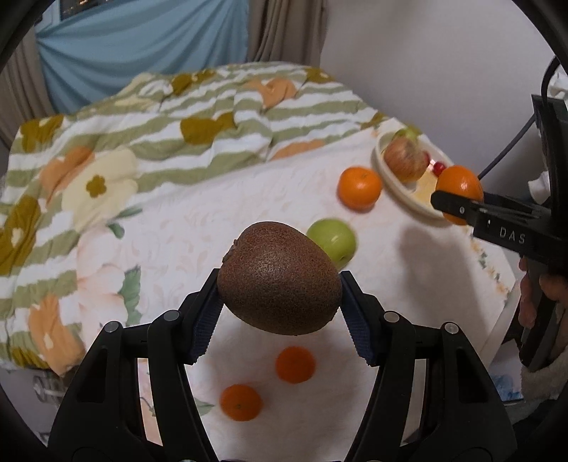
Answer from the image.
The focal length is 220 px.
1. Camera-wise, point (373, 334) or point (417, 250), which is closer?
It looks like point (373, 334) is nearer.
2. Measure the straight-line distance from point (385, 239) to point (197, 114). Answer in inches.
About 28.4 inches.
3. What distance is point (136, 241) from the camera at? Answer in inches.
I'd say 8.8 inches.
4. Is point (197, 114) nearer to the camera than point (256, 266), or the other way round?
Point (256, 266) is the nearer one.
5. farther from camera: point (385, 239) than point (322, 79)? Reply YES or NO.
NO
